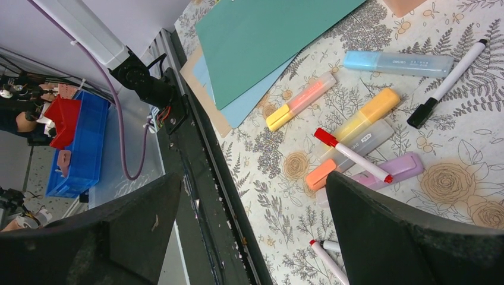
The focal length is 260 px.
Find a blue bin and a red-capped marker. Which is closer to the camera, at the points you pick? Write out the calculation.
Blue bin: pixel (65, 187), depth ≈ 76.8 cm
Red-capped marker: pixel (326, 138), depth ≈ 31.2 cm
Compare the depths: 31.2 < 76.8
Answer: red-capped marker
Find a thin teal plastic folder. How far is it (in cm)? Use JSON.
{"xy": [254, 32], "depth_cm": 48.1}
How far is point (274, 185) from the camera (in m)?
0.374
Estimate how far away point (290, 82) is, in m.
0.407
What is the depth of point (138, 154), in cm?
66.5
